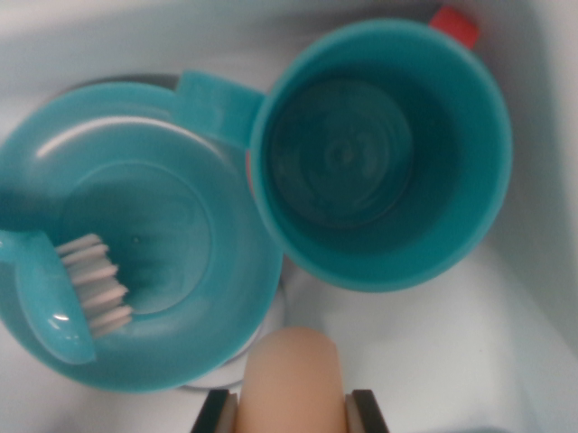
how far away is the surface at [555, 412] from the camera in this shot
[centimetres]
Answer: 15.7 cm
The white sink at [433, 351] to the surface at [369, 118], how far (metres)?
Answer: 0.085 m
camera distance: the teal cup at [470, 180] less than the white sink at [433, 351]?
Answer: yes
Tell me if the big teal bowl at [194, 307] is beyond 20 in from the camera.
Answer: no
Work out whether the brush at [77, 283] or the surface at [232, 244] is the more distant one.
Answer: the surface at [232, 244]
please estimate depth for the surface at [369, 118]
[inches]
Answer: 6.3 in
